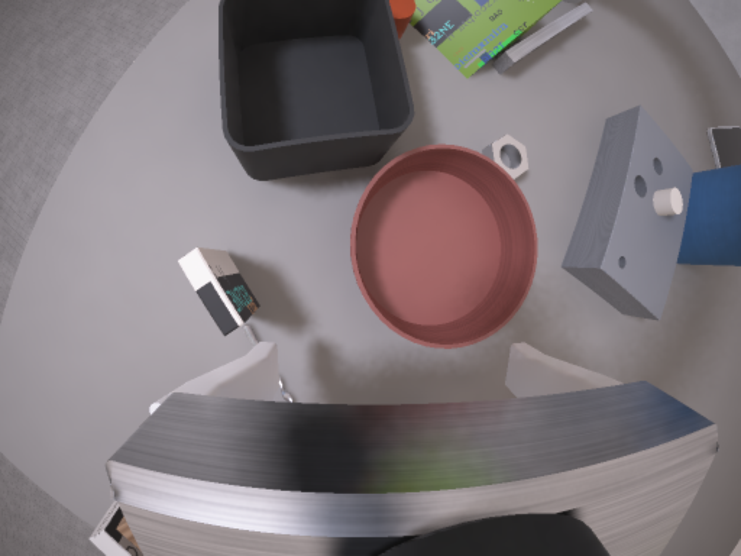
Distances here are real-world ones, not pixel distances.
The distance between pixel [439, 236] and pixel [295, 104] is 4.5 inches.
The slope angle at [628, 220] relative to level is 0°.
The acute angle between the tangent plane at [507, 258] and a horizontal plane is 77°.
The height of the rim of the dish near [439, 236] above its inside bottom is 1.2 inches.
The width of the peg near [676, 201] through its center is 0.7 inches.
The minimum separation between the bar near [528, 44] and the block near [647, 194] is 3.1 inches.
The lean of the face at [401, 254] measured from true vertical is 90°.
